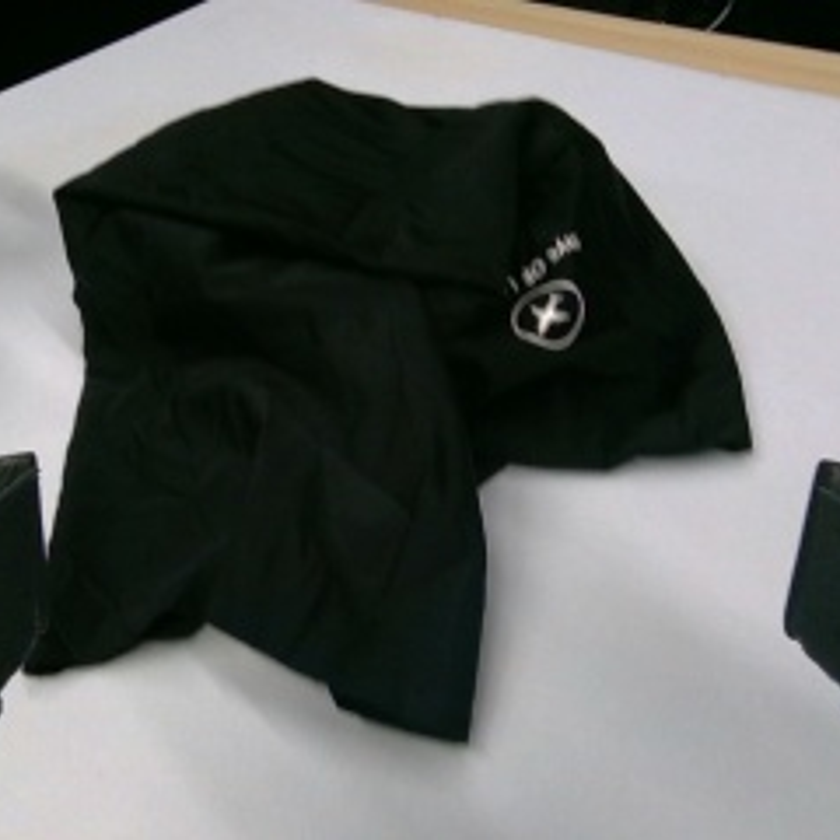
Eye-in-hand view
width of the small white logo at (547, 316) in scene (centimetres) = 2.2
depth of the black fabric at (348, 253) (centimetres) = 23.0
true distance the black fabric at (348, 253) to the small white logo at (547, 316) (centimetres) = 6.3
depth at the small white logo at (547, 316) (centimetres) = 22.9
